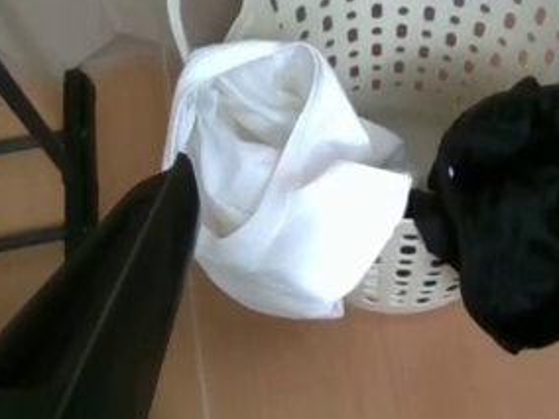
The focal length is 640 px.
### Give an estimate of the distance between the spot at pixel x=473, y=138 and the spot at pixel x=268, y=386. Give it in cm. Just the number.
45.1

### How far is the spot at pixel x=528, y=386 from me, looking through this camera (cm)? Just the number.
77.5

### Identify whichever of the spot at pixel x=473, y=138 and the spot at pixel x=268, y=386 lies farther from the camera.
spot at pixel x=268, y=386

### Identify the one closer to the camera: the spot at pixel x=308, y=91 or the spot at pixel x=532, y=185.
spot at pixel x=532, y=185

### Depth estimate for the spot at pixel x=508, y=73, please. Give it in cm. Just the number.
79.3

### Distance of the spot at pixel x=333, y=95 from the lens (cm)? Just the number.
59.1

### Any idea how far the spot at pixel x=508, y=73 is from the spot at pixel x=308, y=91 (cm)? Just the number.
34.2

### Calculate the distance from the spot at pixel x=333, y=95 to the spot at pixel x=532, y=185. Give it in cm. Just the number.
19.8

